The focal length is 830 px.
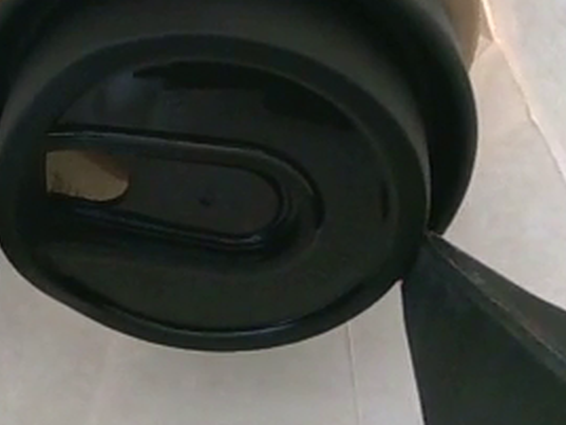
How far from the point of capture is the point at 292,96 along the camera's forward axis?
12.6 centimetres

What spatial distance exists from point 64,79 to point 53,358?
5.57 inches

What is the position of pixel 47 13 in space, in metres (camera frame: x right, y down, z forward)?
(-0.038, -0.032, 0.129)

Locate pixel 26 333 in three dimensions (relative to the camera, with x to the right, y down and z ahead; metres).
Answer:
(-0.073, 0.034, 0.234)

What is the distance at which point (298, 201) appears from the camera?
14.0 centimetres

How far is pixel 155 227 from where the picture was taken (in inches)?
5.87

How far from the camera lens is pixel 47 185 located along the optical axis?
0.139 metres

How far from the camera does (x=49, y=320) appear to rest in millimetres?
238

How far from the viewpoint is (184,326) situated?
0.528 feet

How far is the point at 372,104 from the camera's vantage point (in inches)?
4.85

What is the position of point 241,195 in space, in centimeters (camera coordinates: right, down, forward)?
(-0.7, -0.3, 14.2)

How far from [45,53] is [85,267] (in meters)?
0.042

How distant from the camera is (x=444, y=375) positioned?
0.420ft

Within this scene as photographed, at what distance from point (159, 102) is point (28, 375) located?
139 mm

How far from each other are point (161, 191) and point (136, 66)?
2.8cm

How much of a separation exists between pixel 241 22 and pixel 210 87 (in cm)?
1.3

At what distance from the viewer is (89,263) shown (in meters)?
0.148

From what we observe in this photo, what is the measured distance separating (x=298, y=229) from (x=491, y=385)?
4.7 cm
